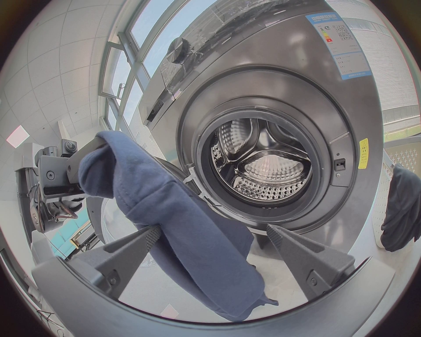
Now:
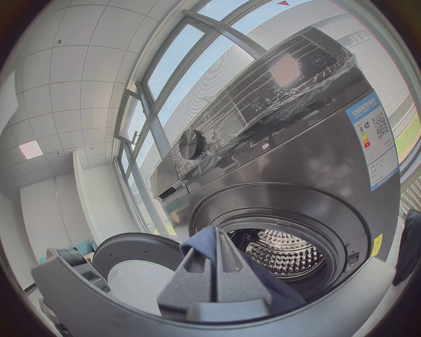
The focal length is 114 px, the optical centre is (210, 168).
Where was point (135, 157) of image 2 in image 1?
[122, 112]
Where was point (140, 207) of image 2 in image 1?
hidden
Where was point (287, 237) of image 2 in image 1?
[272, 170]
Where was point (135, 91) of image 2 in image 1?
[117, 42]
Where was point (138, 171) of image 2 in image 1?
[127, 126]
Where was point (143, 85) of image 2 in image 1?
[126, 34]
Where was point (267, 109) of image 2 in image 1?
[239, 12]
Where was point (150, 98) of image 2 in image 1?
[134, 46]
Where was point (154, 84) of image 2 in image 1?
[138, 31]
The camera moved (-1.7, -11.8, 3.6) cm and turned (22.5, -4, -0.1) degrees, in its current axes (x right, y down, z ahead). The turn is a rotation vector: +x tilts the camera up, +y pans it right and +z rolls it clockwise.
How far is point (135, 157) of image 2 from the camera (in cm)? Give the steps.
Same point in image 1: (122, 112)
Lens distortion: too large to triangulate
Depth ≈ 236.7 cm
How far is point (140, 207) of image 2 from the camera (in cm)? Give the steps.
Same point in image 1: hidden, so can't triangulate
Depth ≈ 294.3 cm
